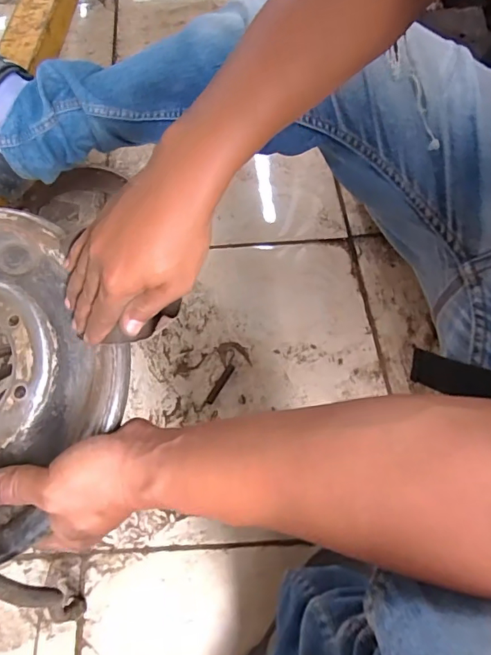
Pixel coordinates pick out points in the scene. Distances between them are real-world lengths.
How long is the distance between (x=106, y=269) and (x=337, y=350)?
1.535ft

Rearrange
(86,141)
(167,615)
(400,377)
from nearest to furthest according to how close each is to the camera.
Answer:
(86,141) → (167,615) → (400,377)

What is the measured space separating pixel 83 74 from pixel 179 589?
0.618 meters

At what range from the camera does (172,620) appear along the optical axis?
59.1 cm

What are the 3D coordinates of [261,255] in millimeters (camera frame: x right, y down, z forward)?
(22, -128, 743)

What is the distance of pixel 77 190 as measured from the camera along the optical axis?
73.6cm

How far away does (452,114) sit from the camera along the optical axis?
393mm

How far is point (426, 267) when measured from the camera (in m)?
0.441

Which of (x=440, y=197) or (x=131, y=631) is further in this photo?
(x=131, y=631)

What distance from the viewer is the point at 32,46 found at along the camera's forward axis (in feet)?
2.065

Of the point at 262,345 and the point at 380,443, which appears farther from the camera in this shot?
the point at 262,345

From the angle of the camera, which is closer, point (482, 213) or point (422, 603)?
point (422, 603)

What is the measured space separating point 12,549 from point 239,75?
13.63 inches

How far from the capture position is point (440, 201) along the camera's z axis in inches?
15.47

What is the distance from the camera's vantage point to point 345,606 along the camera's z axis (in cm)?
43.6

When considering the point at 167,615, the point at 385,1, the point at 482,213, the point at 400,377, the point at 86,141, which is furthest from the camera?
the point at 400,377

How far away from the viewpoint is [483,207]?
37.9 centimetres

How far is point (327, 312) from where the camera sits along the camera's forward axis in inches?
28.43

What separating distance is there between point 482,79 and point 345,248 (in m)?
0.361

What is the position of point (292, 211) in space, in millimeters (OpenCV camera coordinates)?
(76, -205, 766)

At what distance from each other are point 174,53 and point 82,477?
1.395 feet

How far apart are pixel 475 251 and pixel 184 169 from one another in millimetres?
248

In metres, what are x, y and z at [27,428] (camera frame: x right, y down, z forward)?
(-0.167, 0.070, 0.354)
